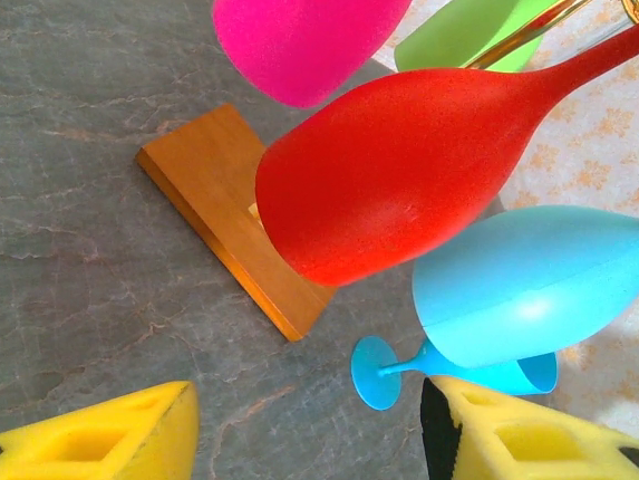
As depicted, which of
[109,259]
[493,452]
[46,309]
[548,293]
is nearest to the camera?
[493,452]

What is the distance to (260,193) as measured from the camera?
19.6 centimetres

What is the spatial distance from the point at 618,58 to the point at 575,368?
755 millimetres

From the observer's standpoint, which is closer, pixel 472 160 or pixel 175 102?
pixel 472 160

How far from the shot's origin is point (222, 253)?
375 mm

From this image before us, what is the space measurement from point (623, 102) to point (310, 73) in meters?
0.774

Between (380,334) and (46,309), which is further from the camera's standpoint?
(380,334)

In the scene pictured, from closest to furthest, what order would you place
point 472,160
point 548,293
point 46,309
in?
point 472,160
point 548,293
point 46,309

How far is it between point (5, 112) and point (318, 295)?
0.292 metres

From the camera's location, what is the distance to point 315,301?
0.414 meters

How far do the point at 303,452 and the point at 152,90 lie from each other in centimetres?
35.1

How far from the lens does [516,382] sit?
0.328 metres

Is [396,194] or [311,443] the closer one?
[396,194]

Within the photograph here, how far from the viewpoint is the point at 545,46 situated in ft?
2.563

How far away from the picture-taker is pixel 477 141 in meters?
0.151

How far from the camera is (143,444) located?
0.067m

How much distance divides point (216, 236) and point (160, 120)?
4.96 inches

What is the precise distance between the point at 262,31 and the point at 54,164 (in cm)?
20.8

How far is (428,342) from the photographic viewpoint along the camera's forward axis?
391 mm

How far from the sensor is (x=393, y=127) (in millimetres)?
158

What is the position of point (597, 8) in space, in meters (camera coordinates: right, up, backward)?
(0.450, 0.375, -0.716)

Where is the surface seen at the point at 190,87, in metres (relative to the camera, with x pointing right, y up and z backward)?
(-0.131, 0.154, -0.438)

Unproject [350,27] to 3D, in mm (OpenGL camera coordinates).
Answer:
(14, 99, -203)
